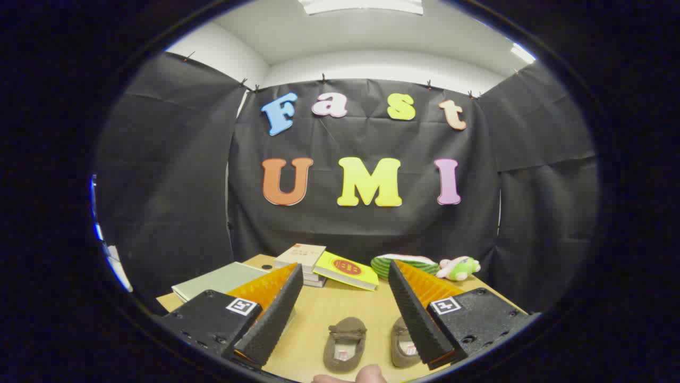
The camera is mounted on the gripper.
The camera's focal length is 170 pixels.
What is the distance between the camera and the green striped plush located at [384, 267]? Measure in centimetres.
Roughly 65.0 cm
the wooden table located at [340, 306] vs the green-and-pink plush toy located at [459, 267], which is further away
The green-and-pink plush toy
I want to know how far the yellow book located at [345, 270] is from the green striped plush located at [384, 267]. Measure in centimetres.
Roughly 17.0 cm
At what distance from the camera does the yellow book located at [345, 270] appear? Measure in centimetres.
Roughly 61.2 cm
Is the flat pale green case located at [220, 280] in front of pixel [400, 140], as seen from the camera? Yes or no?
Yes
